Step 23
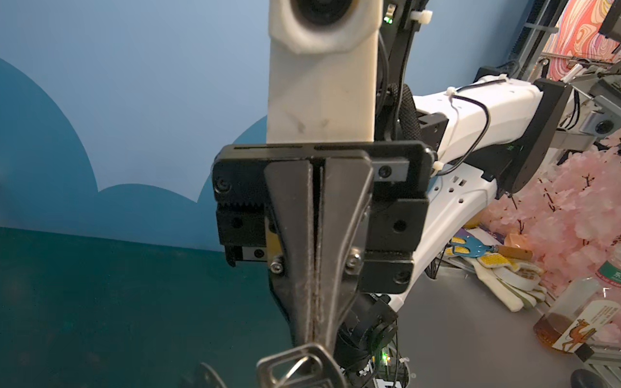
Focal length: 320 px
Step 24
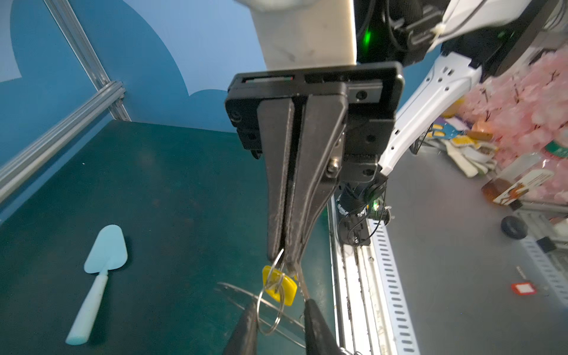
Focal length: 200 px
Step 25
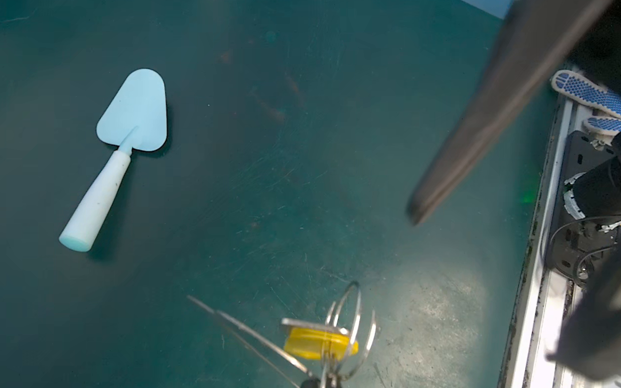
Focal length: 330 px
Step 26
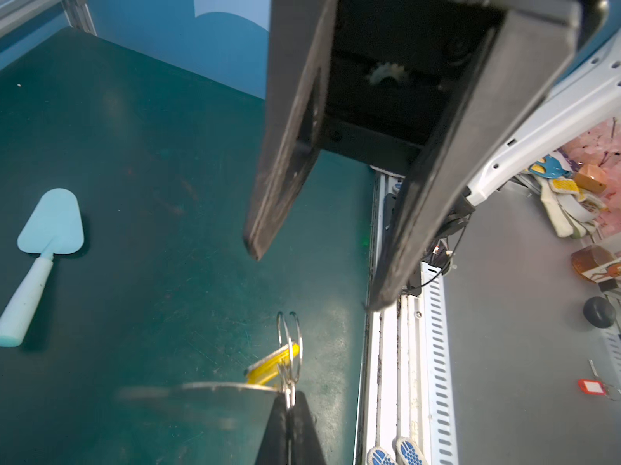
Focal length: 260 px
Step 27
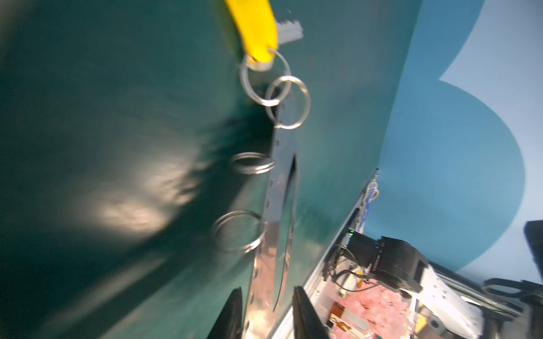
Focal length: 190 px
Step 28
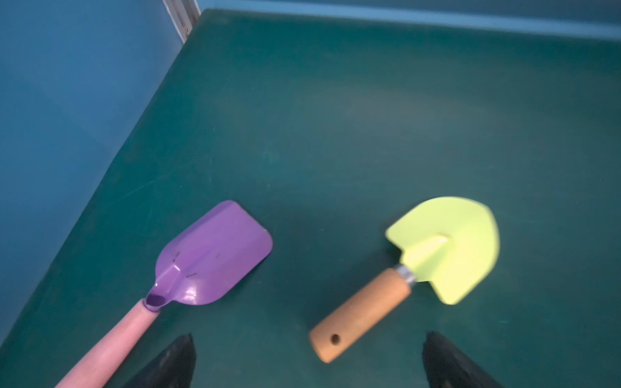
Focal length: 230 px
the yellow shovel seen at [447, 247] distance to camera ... 193 millimetres
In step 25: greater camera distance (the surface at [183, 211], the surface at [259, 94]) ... the surface at [259, 94]
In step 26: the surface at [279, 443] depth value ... 65 millimetres
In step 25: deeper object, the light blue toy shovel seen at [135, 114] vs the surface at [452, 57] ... the surface at [452, 57]
